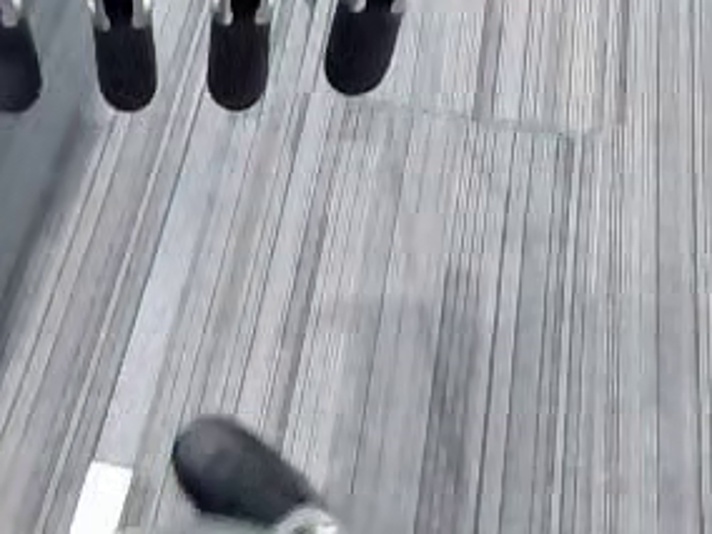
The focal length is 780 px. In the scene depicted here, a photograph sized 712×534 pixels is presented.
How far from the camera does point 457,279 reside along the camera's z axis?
578 millimetres

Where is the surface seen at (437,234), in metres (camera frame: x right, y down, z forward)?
(0.057, -0.024, 0.590)

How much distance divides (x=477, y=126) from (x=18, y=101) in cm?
49.0

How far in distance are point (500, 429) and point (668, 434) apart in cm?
10.5

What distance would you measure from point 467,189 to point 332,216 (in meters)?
0.102

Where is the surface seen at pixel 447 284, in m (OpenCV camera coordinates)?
(0.063, 0.012, 0.577)

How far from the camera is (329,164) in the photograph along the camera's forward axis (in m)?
0.604

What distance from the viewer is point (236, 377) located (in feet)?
1.769

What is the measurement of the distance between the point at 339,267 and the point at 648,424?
22.4 centimetres

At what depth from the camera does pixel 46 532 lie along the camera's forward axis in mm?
487

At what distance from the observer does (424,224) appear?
1.942 feet

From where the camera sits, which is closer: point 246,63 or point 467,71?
point 246,63

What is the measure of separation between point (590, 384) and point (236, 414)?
0.775 feet

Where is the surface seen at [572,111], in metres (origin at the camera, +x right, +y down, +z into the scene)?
(0.161, -0.119, 0.634)

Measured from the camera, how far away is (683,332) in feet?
1.891

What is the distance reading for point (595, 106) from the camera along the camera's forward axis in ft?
2.091

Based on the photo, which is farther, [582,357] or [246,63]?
[582,357]

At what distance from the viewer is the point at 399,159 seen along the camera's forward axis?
609mm

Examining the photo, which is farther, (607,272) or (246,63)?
(607,272)

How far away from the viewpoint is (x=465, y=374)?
1.816ft

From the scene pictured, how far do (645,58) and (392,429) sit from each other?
1.171 feet
